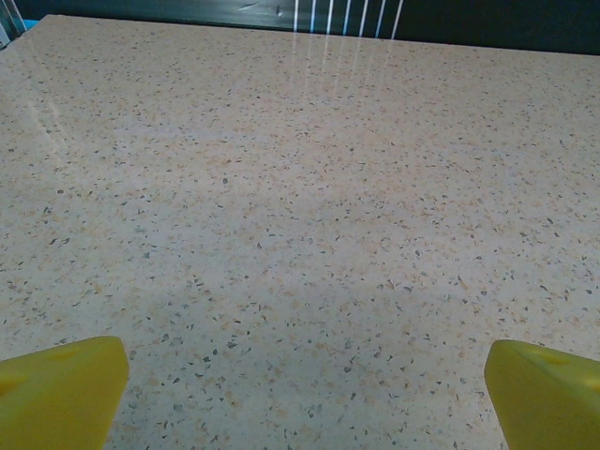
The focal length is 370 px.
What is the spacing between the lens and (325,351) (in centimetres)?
16.6

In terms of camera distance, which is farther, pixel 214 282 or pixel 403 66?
pixel 403 66

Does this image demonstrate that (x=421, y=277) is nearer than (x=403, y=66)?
Yes

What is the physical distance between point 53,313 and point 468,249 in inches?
8.62

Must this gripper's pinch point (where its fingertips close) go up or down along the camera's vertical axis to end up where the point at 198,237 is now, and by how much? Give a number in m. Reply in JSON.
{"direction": "up", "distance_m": 0.027}

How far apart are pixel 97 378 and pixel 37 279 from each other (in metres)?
0.129

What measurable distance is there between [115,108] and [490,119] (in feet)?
1.007

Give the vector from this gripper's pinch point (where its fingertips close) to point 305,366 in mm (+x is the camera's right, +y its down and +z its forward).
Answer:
(1, 28, 68)

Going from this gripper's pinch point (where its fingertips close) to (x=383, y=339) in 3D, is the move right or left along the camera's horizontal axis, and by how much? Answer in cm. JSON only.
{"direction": "right", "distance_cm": 3.8}

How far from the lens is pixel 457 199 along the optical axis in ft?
0.786

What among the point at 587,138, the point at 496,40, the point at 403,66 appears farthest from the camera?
the point at 496,40

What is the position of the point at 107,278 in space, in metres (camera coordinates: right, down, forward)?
(-0.097, 0.027, 0.183)

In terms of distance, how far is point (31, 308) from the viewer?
0.169 metres

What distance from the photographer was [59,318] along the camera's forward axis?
167mm

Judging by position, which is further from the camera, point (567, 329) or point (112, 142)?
point (112, 142)

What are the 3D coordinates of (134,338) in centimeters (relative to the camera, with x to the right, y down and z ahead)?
(-7.5, 5.2, 16.3)

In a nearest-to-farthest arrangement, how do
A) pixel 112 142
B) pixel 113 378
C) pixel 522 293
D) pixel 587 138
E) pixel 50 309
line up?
1. pixel 113 378
2. pixel 50 309
3. pixel 522 293
4. pixel 112 142
5. pixel 587 138

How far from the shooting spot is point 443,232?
0.219m

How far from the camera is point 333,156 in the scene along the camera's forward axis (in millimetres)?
260

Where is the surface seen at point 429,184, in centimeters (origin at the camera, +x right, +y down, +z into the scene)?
(8.8, -2.7, 24.8)

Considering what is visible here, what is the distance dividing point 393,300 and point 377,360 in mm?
34

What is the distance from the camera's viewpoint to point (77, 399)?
0.075 metres

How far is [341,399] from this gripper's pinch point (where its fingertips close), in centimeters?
7.3

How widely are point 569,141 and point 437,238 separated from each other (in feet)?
0.584

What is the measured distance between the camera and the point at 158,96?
0.972 feet

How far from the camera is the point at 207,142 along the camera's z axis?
261mm

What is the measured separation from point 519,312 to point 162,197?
0.210 m
